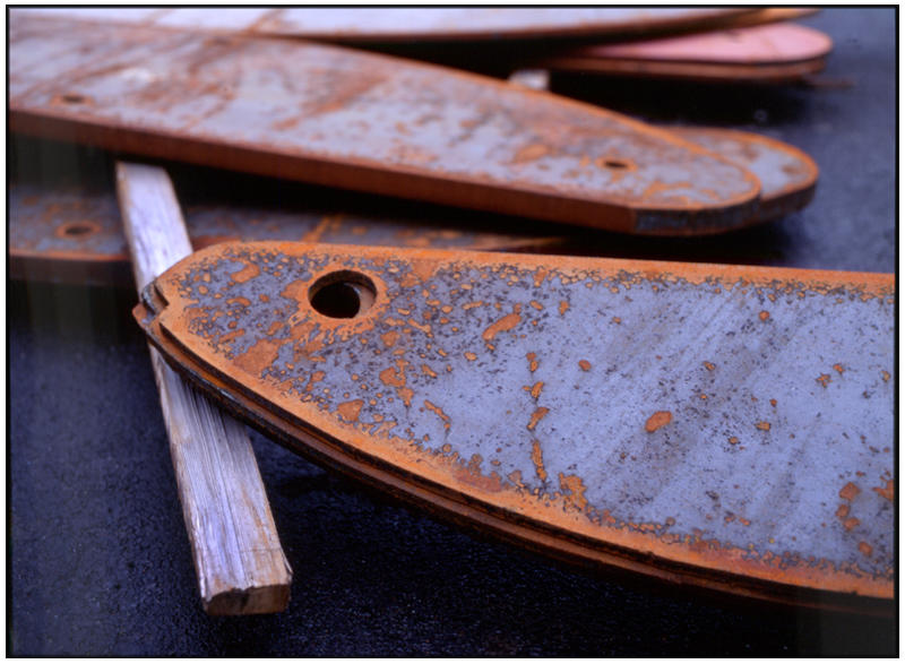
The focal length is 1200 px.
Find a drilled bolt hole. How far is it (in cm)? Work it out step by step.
Pixel: (342, 294)
Opposite edges: (308, 298), (376, 291)
Size in pixels = sqrt((376 - 308)^2 + (298 - 291)^2) = 68 px
Actual size ≈ 6.5 cm
Depth = focal length * actual size / size in pixels = 1200 * 6.5 / 68 = 114.7 cm
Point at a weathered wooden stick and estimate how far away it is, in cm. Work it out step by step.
Pixel: (205, 433)
Opposite edges: (134, 165), (252, 610)
Size in pixels = sqrt((252 - 134)^2 + (610 - 165)^2) = 460 px
Actual size ≈ 40.4 cm
Depth = focal length * actual size / size in pixels = 1200 * 40.4 / 460 = 105.4 cm
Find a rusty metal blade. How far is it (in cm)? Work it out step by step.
Pixel: (577, 402)
Opposite edges: (136, 311), (894, 464)
Size in pixels = sqrt((894 - 136)^2 + (464 - 311)^2) = 773 px
Actual size ≈ 66.8 cm
Depth = focal length * actual size / size in pixels = 1200 * 66.8 / 773 = 103.7 cm
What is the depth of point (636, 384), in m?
1.042
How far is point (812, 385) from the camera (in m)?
1.038
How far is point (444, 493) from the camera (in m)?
0.998
